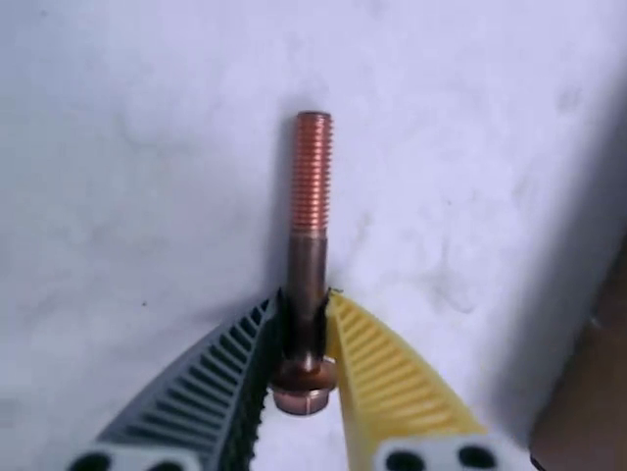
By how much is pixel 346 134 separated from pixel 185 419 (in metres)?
0.076

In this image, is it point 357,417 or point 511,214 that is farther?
point 511,214

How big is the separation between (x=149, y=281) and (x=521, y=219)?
0.349 feet

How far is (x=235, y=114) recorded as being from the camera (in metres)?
0.109

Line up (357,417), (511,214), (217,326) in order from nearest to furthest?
(357,417) → (217,326) → (511,214)

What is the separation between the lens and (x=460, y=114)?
120 mm

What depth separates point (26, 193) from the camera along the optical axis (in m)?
0.104

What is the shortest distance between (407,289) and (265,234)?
4.5 cm

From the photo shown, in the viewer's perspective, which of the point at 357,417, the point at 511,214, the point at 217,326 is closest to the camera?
the point at 357,417

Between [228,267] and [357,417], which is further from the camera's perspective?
[228,267]

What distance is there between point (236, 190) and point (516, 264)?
86 millimetres

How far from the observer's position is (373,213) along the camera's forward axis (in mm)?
122

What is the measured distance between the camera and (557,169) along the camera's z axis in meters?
0.129

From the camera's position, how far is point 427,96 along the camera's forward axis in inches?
4.61

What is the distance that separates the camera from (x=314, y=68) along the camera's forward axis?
11.0 cm

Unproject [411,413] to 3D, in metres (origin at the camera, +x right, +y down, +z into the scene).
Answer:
(0.019, 0.035, 0.087)

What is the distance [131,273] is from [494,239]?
10.1 cm

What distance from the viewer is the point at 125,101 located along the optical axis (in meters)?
0.104

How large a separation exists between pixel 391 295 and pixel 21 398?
4.05 inches

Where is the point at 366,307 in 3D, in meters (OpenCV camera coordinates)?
(0.015, 0.021, 0.128)

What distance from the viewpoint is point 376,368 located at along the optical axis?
0.320 feet

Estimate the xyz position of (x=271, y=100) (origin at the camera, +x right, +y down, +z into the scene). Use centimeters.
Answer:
(-1.1, -3.4, 11.0)
